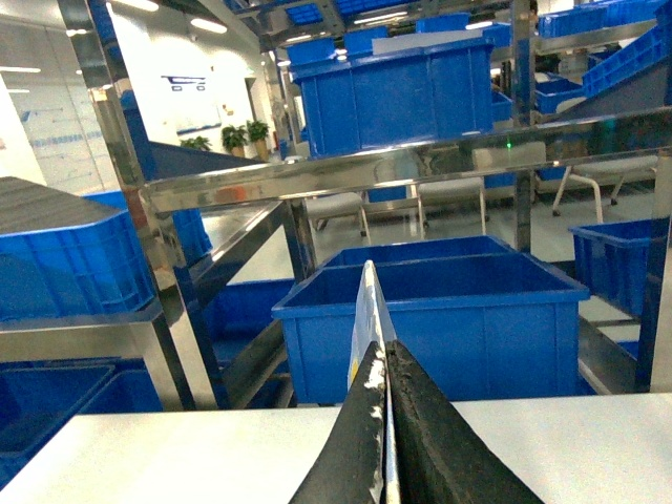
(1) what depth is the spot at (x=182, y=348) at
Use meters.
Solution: 0.636m or so.
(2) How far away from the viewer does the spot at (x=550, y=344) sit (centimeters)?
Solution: Roughly 61.6cm from the viewpoint.
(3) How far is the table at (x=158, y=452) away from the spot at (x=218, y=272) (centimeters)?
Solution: Close to 36.2cm.
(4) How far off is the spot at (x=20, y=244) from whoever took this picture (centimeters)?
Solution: It's 69.5cm away.
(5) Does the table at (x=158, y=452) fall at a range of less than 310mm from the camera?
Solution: no
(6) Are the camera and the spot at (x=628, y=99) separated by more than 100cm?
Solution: no
